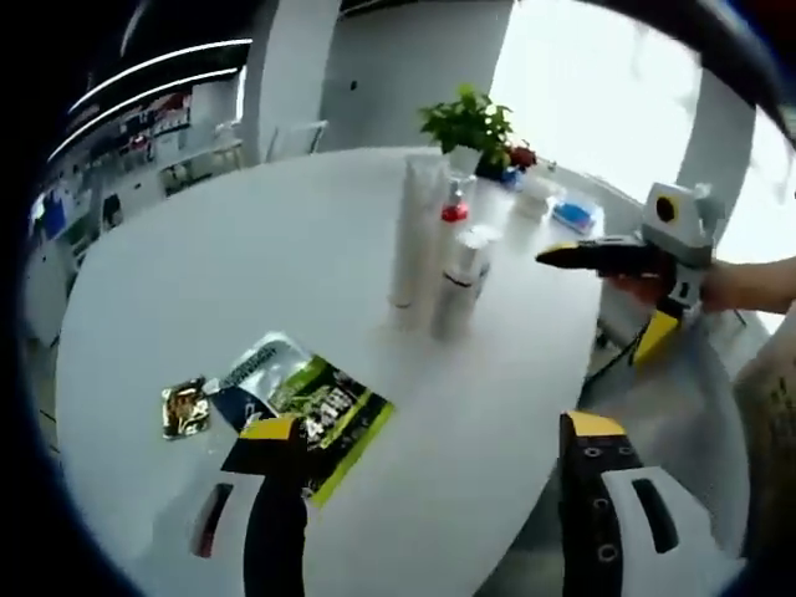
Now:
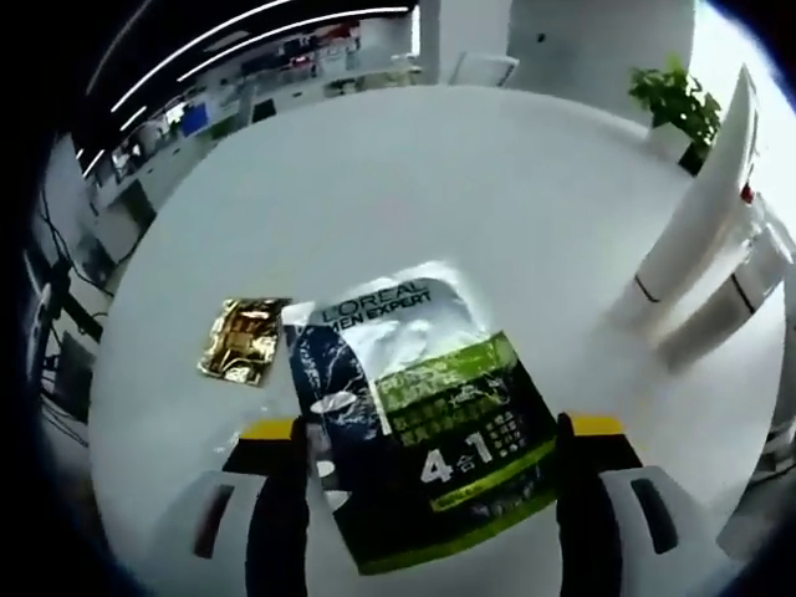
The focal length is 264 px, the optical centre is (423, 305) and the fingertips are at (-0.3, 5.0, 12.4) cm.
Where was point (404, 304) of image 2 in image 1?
[264, 359]
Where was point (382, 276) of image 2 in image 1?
[248, 348]
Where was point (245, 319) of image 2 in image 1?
[182, 396]
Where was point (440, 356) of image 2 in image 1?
[290, 377]
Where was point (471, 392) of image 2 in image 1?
[312, 388]
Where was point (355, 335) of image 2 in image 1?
[247, 384]
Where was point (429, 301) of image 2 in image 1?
[276, 353]
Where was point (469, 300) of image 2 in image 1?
[297, 346]
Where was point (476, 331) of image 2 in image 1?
[304, 359]
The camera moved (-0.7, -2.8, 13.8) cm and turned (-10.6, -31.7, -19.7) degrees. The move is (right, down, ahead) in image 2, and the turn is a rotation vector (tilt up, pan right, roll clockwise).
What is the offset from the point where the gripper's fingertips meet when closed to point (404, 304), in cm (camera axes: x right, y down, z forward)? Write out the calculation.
Match in image 1: (264, 359)
Lens distortion: noticeable, but triangulation still works here
Corrected for the turn = (264, 359) rotated by (10.6, 31.7, 19.7) degrees = (425, 280)
Parallax in y = 280 − 304 = -24 px
Pixels from centre = 280 − 305 = -25 px
Depth = (focal length × move down − pixels from centre × move ahead) / parallax = (264 × (-2.8) − (-25) × 13.8) / (-24) = (-739.2 − (-345)) / (-24) = -394.2 / (-24) = 16.4 cm
Right of the camera = (x − centre x) × depth / focal length = (404 − 423) × 16.4 / 264 = -1.2 cm
Down from the camera = (y − centre y) × depth / focal length = (304 − 305) × 16.4 / 264 = -0.1 cm
From the fingertips = (right, down, depth) − fingertips = (-1.2, -0.1, 16.4) − (-0.3, 5.0, 12.4) = (-0.9, -5.1, 4.0) cm
Between the fingers? no
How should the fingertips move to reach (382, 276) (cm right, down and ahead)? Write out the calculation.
Match in image 1: (248, 348)
Lens distortion: too large to triangulate
Depth by eye ≈ 17.6 cm
Right of the camera = (x − centre x) × depth / focal length = (382 − 423) × 17.6 / 264 = -2.7 cm
Down from the camera = (y − centre y) × depth / focal length = (276 − 305) × 17.6 / 264 = -1.9 cm
From the fingertips = (right, down, depth) − fingertips = (-2.7, -1.9, 17.6) − (-0.3, 5.0, 12.4) = (-2.4, -6.9, 5.2) cm
Between the fingers? no
